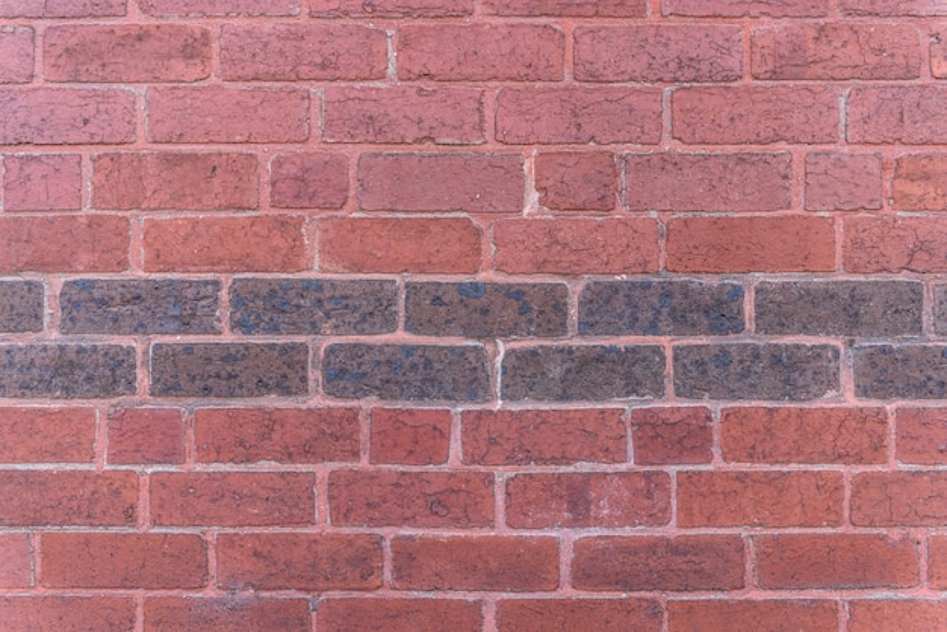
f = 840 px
What distance separates the charcoal colored brick located at column 312, row 307 from the camera? Roughly is fine. Reply in plain English. From the lens, the charcoal colored brick located at column 312, row 307 is about 1.11 m away.
What distance separates the dark gray brick located at column 660, row 309 from the camera? Roughly is fine. Reply in plain English. From the lens, the dark gray brick located at column 660, row 309 is about 1.11 m away.
What distance separates the red brick located at column 658, row 563 from the camera? Roughly is fine. Reply in plain English. From the lens, the red brick located at column 658, row 563 is about 1.12 m away.
